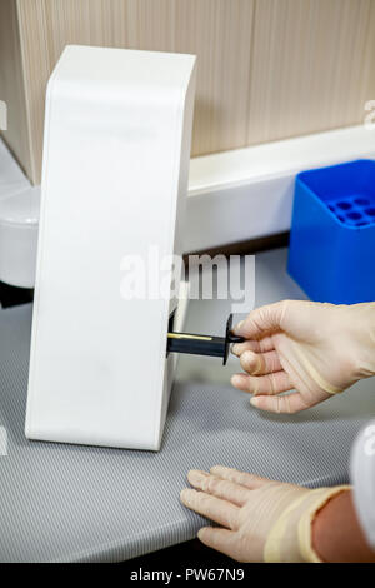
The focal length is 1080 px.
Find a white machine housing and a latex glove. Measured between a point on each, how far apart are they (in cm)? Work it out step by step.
White machine housing: at (96, 242), depth ≈ 129.2 cm
Latex glove: at (255, 514), depth ≈ 124.5 cm
Gap across the image ≈ 36.8 cm
Depth gap = 129.2 - 124.5 = 4.7 cm
Distance = √(gap across the image² + depth gap²) = √(36.8² + 4.7²) = 37.1 cm
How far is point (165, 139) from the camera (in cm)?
127.4
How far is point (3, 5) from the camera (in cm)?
141.9
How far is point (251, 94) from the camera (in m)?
1.603
